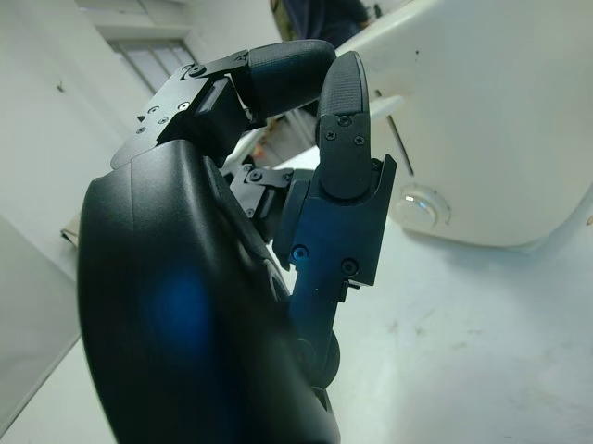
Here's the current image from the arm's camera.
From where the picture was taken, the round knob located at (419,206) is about 193 millimetres away.
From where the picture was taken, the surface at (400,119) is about 166 millimetres away.
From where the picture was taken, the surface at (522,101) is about 137 millimetres away.
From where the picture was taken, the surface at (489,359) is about 154 millimetres away.
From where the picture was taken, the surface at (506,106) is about 138 millimetres away.
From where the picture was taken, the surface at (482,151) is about 152 millimetres away.
